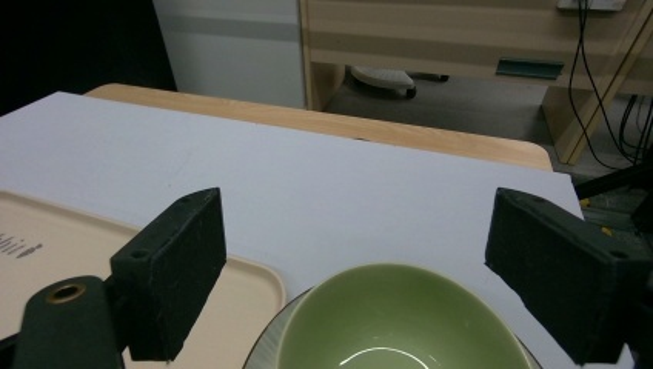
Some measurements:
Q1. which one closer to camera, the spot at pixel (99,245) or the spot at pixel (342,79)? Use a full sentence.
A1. Comparing the spot at pixel (99,245) and the spot at pixel (342,79), the smaller distance from the camera belongs to the spot at pixel (99,245).

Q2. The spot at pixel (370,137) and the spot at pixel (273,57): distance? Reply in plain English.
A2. Straight-line distance, the spot at pixel (370,137) to the spot at pixel (273,57): 115.0 cm.

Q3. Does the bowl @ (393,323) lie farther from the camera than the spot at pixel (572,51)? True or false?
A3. False

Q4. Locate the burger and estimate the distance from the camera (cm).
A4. The camera can't see the burger from here.

